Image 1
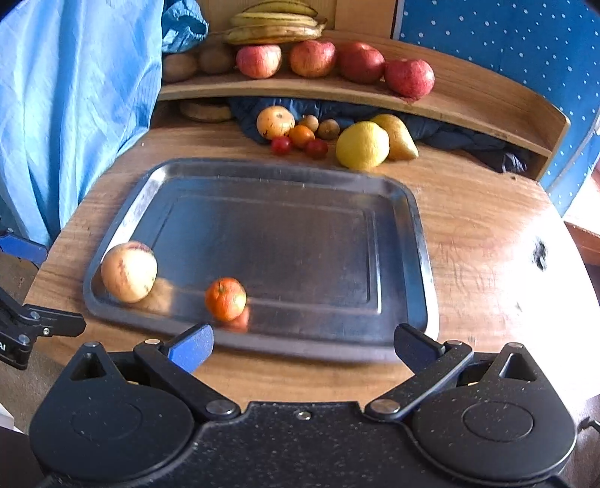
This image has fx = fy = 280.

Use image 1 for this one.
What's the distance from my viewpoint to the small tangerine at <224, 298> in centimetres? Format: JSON {"estimate_cm": 19.0}
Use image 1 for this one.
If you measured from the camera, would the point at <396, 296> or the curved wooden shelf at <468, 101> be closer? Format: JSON {"estimate": "point at <396, 296>"}
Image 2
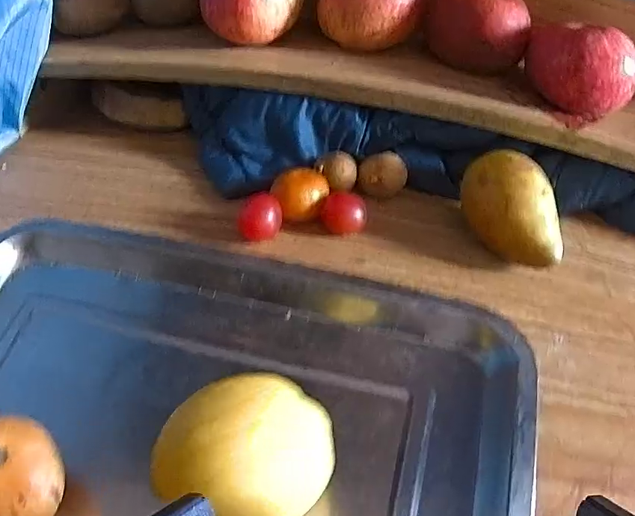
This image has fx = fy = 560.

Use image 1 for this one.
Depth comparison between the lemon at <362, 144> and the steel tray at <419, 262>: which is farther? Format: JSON {"estimate": "lemon"}
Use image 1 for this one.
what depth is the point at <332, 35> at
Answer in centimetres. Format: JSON {"estimate_cm": 32.1}
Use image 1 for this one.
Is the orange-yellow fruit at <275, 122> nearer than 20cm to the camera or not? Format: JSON {"estimate": false}
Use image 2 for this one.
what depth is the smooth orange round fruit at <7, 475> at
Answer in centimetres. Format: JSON {"estimate_cm": 16.7}
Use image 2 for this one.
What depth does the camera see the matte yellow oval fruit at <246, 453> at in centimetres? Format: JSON {"estimate_cm": 16.6}
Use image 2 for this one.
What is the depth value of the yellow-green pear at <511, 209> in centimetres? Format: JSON {"estimate_cm": 28.0}
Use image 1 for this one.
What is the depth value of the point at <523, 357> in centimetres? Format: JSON {"estimate_cm": 6.8}
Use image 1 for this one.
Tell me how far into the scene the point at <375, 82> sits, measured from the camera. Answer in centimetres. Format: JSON {"estimate_cm": 34.3}
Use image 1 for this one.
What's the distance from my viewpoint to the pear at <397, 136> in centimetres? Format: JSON {"estimate_cm": 30.4}
